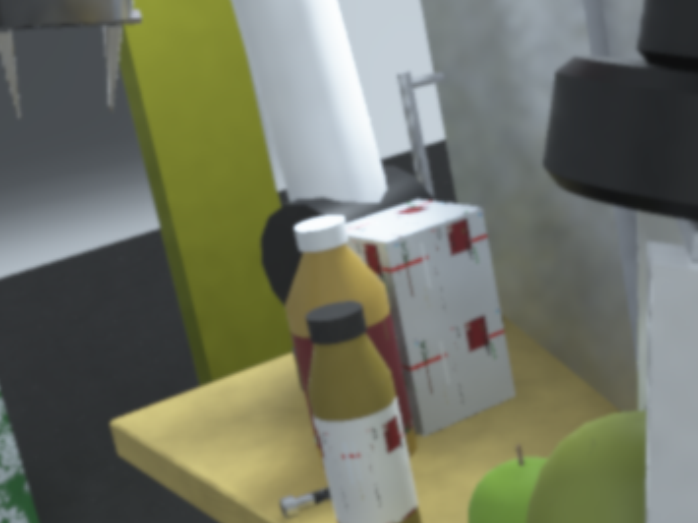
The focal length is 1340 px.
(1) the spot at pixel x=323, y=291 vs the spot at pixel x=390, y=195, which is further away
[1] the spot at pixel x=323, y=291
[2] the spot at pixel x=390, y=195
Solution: 2
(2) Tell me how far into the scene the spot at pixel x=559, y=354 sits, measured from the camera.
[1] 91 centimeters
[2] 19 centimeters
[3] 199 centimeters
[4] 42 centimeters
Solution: 1
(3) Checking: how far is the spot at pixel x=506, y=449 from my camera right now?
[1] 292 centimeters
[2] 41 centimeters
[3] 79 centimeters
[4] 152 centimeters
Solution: 3
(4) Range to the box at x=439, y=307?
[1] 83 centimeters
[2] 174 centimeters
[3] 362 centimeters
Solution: 1
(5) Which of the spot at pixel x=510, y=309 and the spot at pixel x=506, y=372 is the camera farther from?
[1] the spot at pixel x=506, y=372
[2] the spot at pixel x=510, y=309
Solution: 2
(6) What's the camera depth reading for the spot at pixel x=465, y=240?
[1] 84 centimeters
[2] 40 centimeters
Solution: 1
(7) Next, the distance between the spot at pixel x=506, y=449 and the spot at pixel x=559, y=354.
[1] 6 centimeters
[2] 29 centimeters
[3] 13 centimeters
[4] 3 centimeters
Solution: 3
